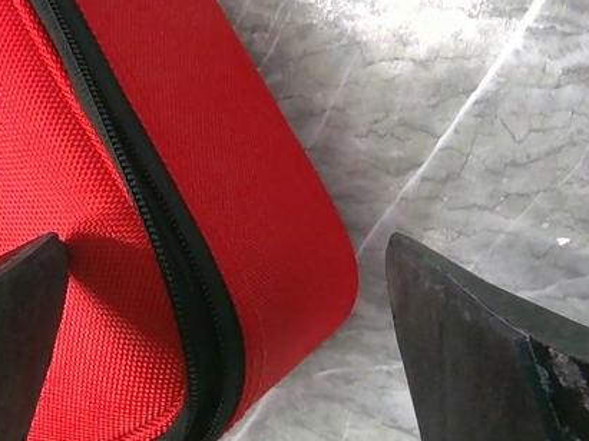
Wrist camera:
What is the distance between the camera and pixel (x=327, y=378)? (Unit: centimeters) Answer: 23.4
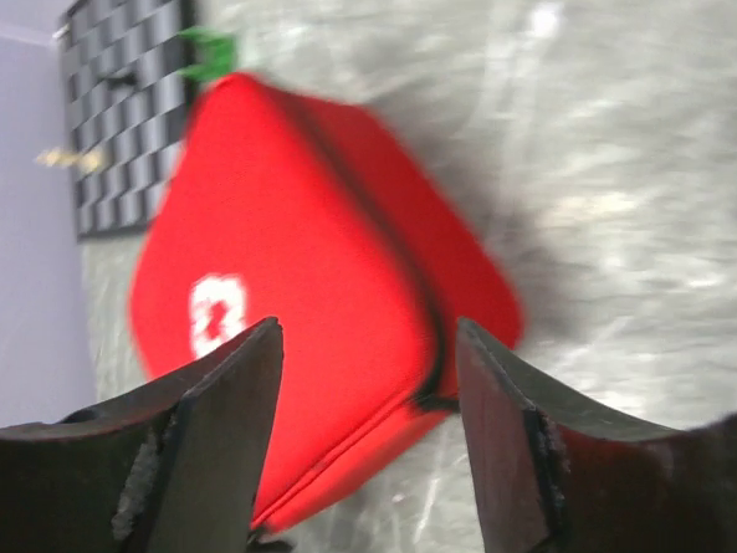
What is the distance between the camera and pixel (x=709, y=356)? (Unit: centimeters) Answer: 22.4
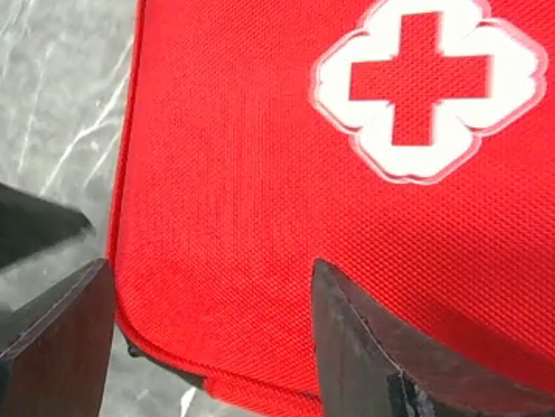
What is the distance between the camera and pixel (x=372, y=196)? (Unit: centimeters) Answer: 19.0
